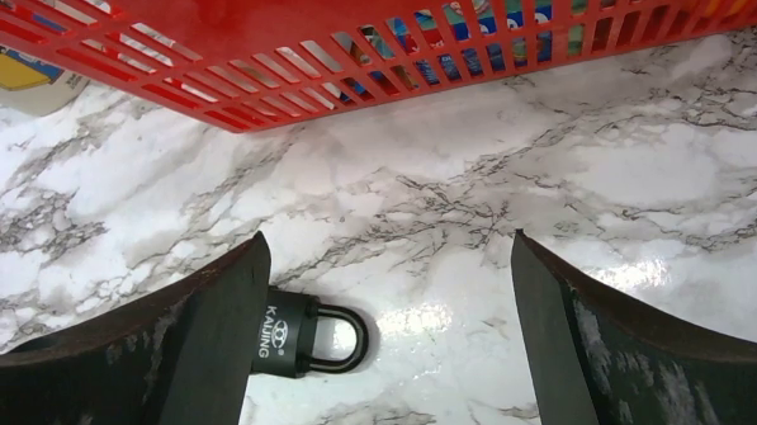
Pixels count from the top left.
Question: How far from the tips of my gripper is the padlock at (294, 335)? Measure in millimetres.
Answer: 187

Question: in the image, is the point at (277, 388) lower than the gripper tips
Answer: yes

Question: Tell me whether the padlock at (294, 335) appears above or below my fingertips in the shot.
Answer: below

